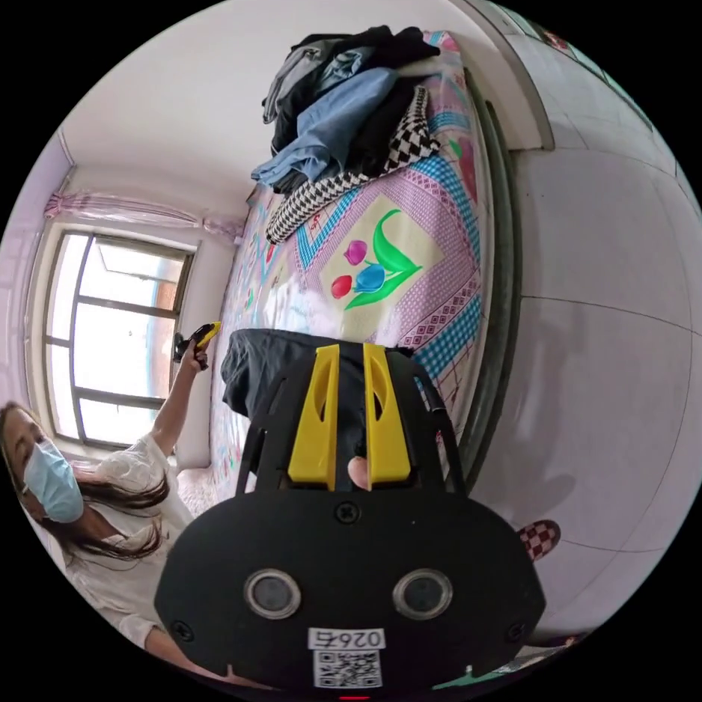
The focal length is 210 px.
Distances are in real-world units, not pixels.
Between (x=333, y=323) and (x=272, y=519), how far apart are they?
24.9 cm

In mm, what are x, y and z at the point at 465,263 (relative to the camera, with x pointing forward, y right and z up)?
(187, 118, 90)

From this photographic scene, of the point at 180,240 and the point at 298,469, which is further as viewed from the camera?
the point at 180,240

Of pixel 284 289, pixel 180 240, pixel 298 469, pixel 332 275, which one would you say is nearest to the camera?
pixel 298 469

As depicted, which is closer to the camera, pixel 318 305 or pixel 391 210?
pixel 391 210

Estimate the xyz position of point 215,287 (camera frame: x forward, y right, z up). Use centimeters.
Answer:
(147.4, -110.2, 52.4)

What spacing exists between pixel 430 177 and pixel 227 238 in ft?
5.778

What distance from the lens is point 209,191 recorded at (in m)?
1.208

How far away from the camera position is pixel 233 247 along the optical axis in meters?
1.492

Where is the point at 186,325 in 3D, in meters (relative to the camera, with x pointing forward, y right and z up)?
(1.376, -1.308, 0.209)

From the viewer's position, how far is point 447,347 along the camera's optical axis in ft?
0.616

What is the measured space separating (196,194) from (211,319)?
1086 mm

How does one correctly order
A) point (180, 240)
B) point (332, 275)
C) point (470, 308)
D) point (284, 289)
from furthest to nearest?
point (180, 240) > point (284, 289) > point (332, 275) > point (470, 308)

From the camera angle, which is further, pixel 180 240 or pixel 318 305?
pixel 180 240

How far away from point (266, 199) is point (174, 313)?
124.1 centimetres

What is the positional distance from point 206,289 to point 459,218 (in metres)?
1.827

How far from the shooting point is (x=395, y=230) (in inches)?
8.55

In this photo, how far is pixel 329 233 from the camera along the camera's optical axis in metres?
0.317

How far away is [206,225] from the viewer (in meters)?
1.246

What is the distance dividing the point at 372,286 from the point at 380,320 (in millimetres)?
45

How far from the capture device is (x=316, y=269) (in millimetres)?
331

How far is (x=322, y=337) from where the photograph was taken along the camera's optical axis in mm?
290

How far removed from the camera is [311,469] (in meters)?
0.061
